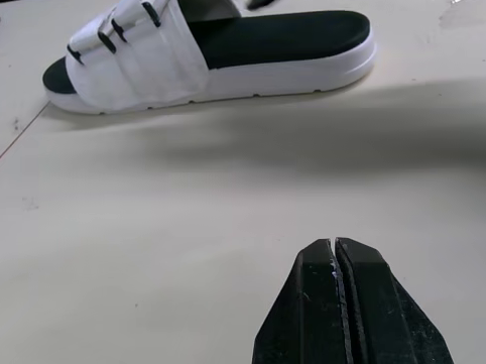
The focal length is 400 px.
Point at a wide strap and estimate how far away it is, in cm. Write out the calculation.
Position in the image: (136, 56)
Endpoints: (118, 3), (194, 93)
Size in the image = √((194 − 118)² + (93 − 3)²) = 118 px
Real size ≈ 7.2 cm
Distance from the camera = focal length × real size / size in the image = 400 × 7.2 / 118 = 24.4 cm
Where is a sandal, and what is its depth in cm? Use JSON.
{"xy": [173, 44], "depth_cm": 24.9}
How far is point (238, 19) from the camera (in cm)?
28.6
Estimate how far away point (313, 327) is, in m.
0.065
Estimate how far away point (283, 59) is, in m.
0.257
